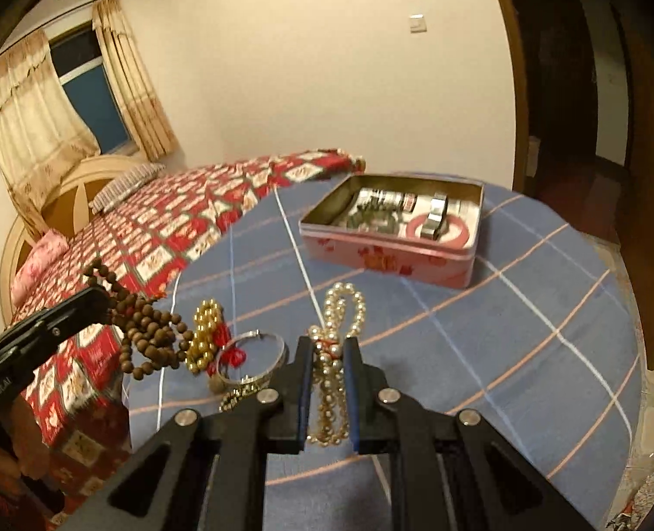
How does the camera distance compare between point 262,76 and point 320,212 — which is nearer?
point 320,212

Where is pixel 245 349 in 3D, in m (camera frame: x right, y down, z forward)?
(-0.080, 0.082, 0.244)

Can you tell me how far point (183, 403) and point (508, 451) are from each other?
0.835 feet

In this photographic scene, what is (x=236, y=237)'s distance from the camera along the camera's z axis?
1.332 feet

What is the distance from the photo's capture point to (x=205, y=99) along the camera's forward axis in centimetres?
181.2

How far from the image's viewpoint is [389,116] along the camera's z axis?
127.9 cm

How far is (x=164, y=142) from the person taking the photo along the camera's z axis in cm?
174.7

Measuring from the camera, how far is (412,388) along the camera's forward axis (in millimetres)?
176

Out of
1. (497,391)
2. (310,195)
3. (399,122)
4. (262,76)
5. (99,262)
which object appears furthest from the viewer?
(262,76)

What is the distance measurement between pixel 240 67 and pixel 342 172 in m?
1.596

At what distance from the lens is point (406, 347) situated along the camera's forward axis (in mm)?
204

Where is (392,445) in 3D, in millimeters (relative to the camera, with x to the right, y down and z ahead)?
(19, 50, 60)

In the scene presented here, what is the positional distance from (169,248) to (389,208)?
16.23 inches

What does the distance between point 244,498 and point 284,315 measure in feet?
0.757

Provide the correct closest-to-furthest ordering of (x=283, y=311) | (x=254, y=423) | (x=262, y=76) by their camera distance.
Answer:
(x=254, y=423)
(x=283, y=311)
(x=262, y=76)

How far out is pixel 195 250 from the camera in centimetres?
44.2

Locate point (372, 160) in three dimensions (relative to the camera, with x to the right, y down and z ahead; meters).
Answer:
(0.279, -0.650, 1.545)

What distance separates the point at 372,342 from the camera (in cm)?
21.8

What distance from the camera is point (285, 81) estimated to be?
4.649 feet

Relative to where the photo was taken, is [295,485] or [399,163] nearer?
[295,485]

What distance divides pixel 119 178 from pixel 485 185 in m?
2.087

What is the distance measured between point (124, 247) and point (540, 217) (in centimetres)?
93.2

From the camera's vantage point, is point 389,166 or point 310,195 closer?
point 310,195
